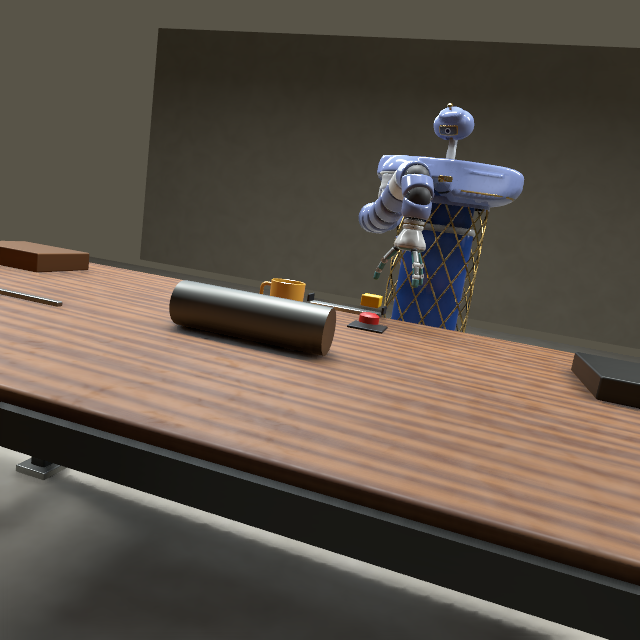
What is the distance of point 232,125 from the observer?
30.575 feet

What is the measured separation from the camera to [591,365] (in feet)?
3.52

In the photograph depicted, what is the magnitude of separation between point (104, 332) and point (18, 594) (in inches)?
37.91

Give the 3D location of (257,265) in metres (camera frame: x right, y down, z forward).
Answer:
(-1.190, -1.038, 9.540)

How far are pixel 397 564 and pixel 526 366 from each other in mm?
838

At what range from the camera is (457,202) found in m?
2.27

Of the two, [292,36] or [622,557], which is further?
[292,36]

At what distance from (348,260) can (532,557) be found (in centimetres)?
866.7

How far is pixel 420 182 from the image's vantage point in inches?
55.99

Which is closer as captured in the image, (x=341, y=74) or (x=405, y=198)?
(x=405, y=198)

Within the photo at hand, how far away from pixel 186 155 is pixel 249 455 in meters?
10.02

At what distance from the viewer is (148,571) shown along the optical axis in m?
1.56

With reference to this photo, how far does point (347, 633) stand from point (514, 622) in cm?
55.1

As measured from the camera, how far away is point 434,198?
2.30 m

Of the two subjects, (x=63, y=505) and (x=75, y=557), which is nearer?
(x=75, y=557)

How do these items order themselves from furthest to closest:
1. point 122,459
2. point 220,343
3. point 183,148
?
point 183,148 > point 220,343 > point 122,459

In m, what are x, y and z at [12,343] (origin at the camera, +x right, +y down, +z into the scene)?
(-0.496, 0.038, 0.807)

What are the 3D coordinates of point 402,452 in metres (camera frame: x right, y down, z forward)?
(0.100, 0.161, 0.609)

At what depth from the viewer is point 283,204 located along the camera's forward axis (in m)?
9.24

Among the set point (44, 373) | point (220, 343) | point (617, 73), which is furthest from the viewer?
point (617, 73)

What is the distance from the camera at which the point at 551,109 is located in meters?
7.81

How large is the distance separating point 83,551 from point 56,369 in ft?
3.84

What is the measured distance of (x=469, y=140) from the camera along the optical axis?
8.21 metres
